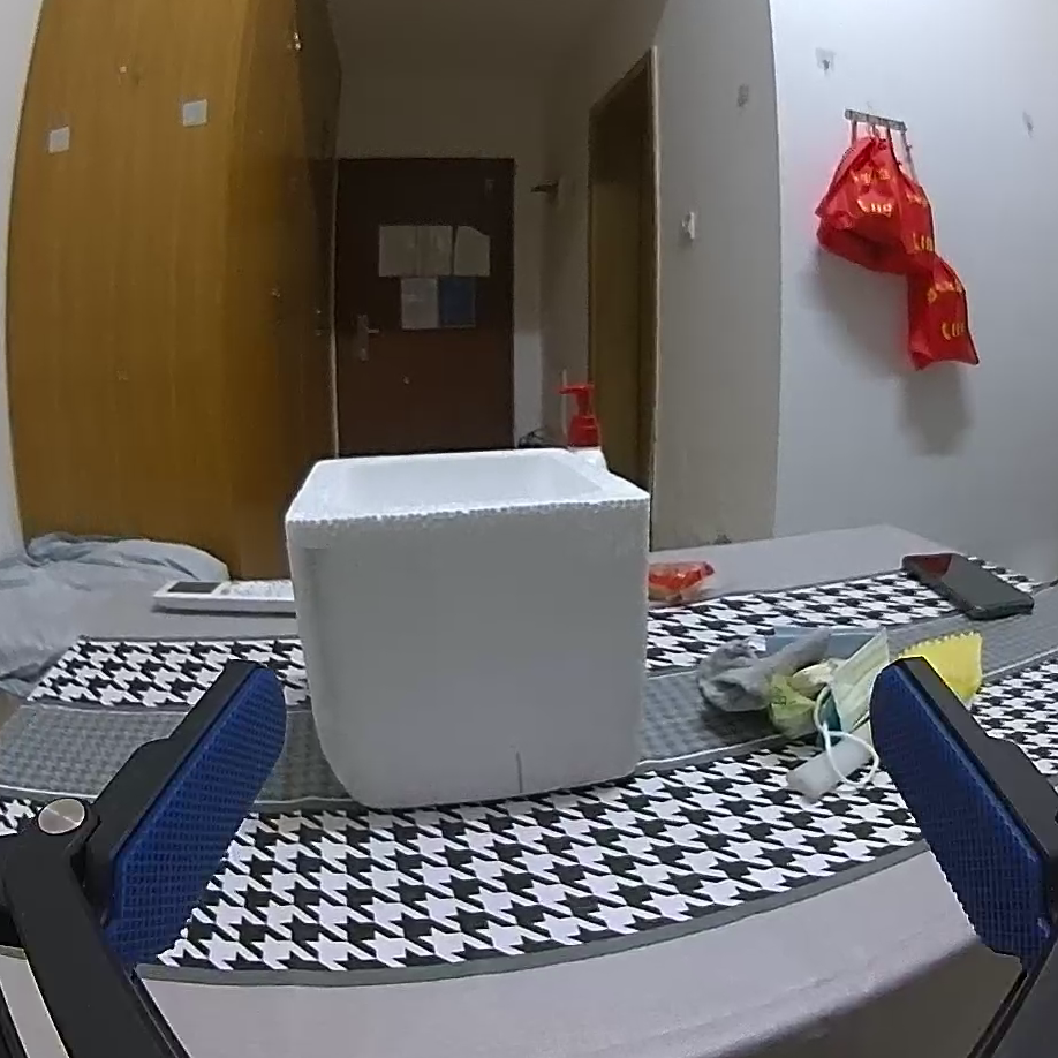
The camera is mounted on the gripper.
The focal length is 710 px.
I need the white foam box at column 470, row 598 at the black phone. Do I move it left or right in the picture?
right
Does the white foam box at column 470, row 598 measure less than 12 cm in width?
no
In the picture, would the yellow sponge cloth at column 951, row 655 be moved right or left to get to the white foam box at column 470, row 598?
left
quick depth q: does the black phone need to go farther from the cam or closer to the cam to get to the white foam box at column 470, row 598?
closer
